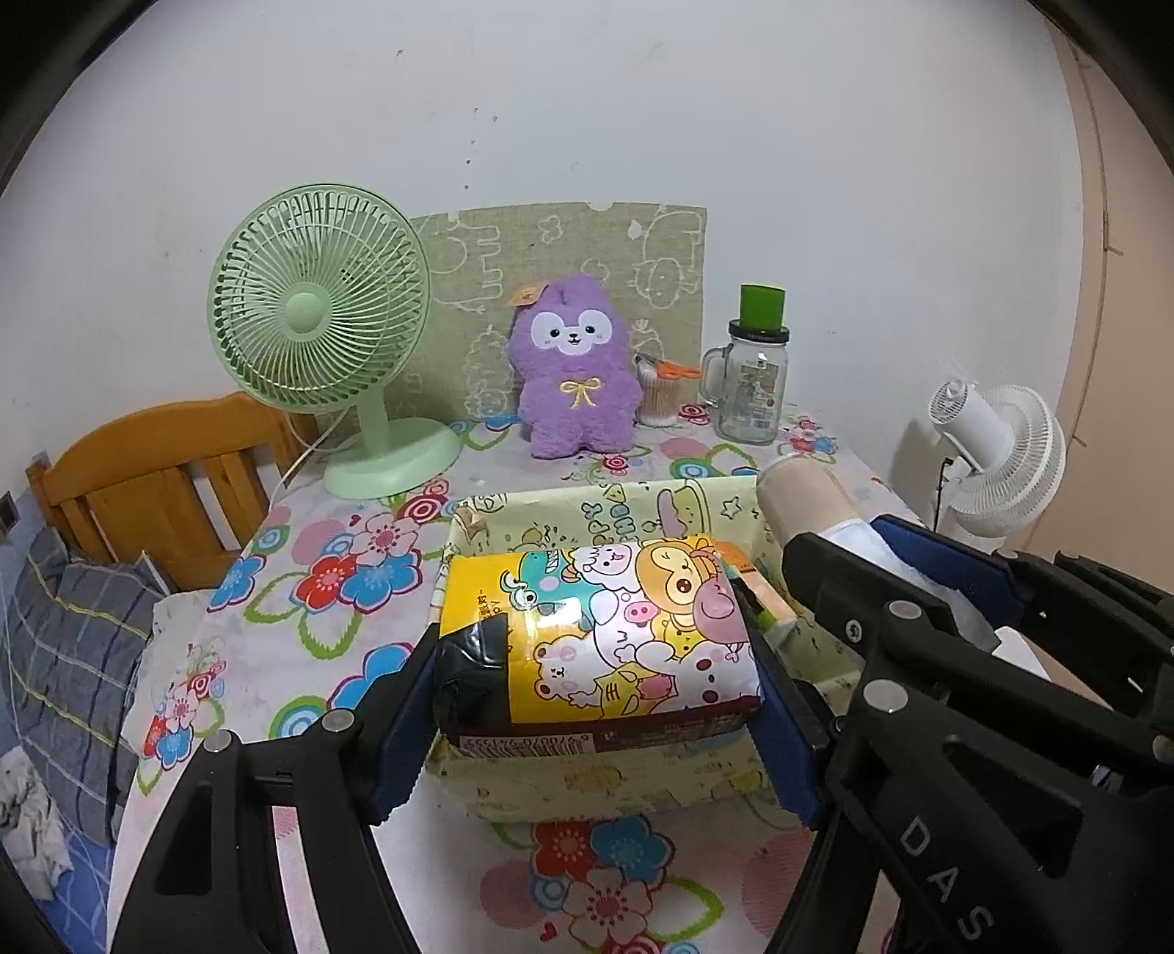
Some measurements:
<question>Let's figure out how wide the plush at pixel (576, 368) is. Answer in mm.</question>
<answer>around 132 mm</answer>
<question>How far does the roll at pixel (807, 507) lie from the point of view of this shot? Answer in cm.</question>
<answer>around 12.1 cm</answer>
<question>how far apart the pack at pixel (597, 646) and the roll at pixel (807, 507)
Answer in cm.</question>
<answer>around 7.3 cm</answer>
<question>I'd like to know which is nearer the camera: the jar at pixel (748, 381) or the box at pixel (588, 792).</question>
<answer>the box</answer>
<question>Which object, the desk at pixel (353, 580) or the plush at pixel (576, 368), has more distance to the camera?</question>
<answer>the plush</answer>
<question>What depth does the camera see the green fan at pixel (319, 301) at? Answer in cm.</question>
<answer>around 28.6 cm</answer>
